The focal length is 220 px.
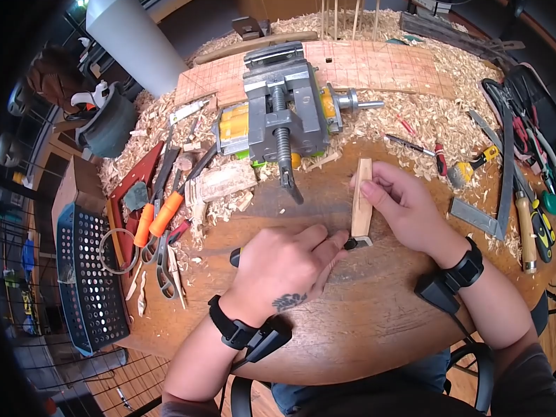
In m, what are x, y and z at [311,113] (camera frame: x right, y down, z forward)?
(0.032, -0.100, 0.212)

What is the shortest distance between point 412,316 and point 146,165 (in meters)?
0.527

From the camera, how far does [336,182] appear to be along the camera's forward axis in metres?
0.293

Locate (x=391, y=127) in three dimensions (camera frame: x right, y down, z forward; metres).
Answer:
(0.169, -0.130, 0.284)

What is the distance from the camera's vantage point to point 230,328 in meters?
0.209

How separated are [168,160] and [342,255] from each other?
348 mm

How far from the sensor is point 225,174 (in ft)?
1.037

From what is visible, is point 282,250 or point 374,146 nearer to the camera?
point 282,250

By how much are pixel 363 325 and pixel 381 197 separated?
17.0 cm

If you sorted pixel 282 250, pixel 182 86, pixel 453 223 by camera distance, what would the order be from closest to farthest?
pixel 282 250 < pixel 453 223 < pixel 182 86

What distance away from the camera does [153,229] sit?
0.317 m

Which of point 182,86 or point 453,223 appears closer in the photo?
point 453,223

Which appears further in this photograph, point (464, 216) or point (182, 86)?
point (182, 86)

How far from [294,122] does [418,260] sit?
0.762 feet

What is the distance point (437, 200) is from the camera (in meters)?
0.249

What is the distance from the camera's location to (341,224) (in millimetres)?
280

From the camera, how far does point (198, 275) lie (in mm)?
312

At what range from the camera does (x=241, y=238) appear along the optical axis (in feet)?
1.019

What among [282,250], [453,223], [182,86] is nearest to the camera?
[282,250]

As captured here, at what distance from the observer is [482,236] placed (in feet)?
0.710

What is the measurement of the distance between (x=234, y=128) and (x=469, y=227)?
38.0 centimetres

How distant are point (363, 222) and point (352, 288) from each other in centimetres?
9.0

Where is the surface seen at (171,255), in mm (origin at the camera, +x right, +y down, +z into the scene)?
(-181, 74, 325)
